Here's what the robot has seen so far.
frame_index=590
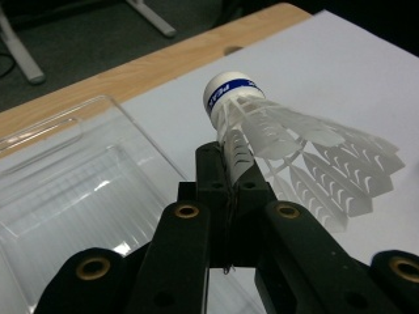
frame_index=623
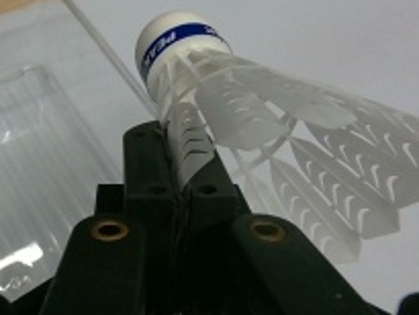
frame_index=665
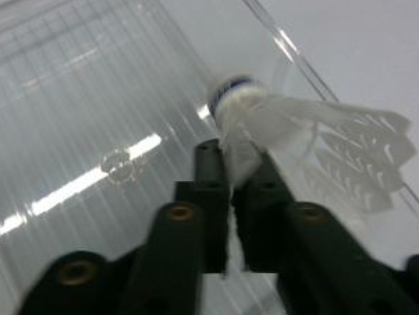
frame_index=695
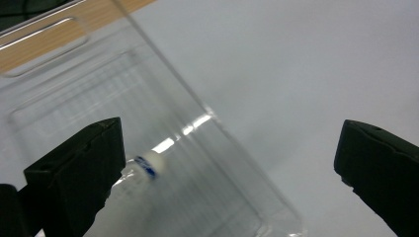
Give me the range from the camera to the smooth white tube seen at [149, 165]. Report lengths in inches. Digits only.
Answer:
8.2
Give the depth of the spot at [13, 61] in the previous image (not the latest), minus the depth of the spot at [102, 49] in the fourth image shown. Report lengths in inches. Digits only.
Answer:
-3.2
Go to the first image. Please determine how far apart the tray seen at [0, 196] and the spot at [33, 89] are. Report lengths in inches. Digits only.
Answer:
47.6
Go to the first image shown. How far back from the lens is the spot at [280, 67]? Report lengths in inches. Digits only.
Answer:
18.5
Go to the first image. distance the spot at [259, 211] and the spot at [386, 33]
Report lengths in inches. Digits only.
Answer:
29.2
